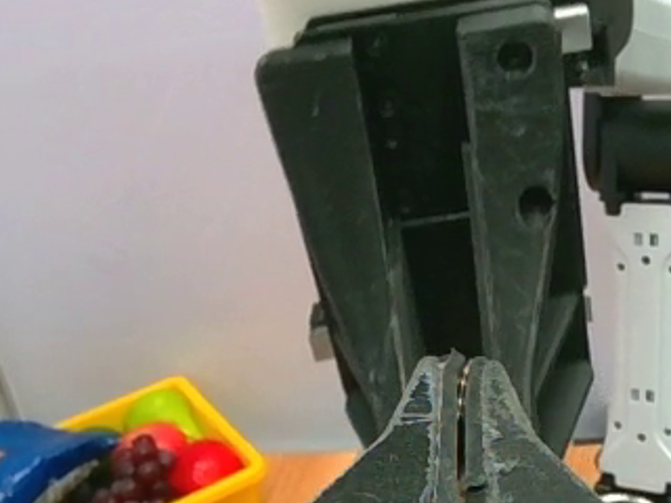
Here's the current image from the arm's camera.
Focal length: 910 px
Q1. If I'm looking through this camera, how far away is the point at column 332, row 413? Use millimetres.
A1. Estimated at 1047 millimetres.

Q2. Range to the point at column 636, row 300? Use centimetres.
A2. The depth is 57.2 centimetres.

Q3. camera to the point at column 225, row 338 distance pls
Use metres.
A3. Looks like 1.044 metres.

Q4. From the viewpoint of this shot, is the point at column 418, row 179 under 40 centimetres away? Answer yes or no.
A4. Yes

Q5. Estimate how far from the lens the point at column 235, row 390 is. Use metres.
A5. 1.069 metres, roughly.

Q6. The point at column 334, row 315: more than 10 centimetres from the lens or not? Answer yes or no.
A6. Yes

